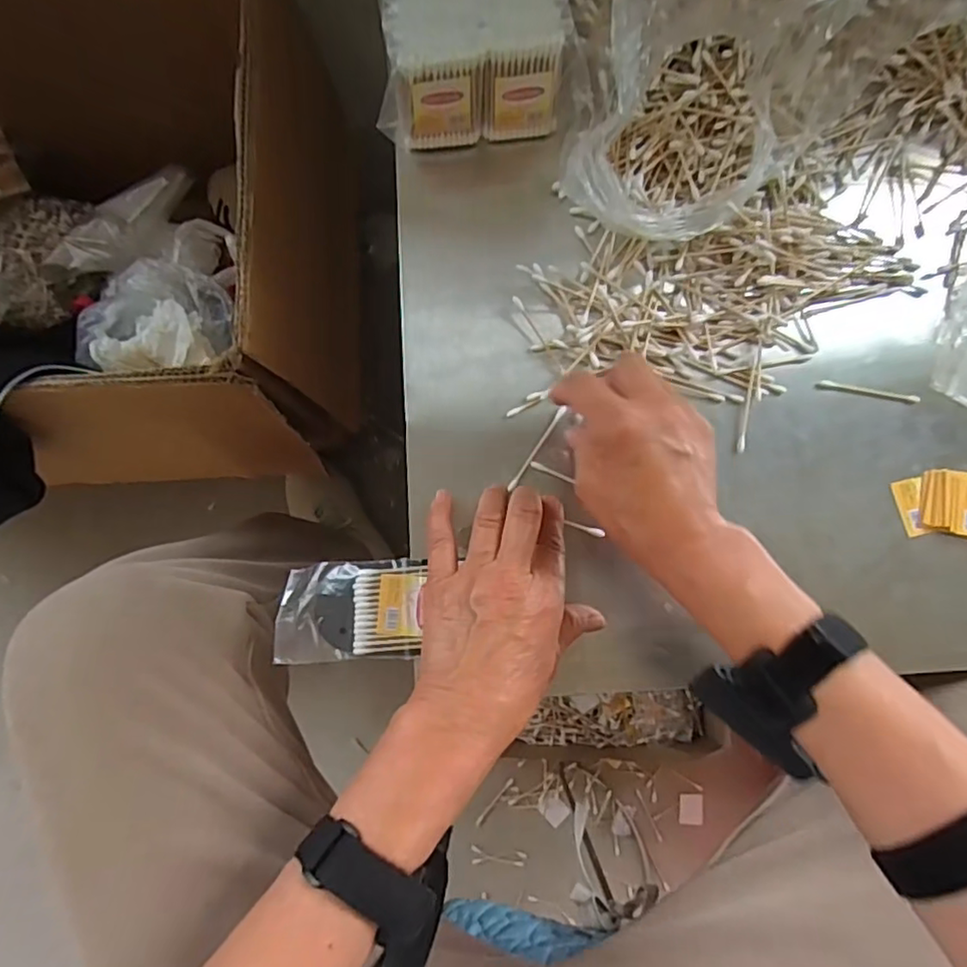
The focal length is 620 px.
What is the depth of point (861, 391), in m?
0.440
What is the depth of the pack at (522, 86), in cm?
43.2
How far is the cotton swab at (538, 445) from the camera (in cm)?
42.8
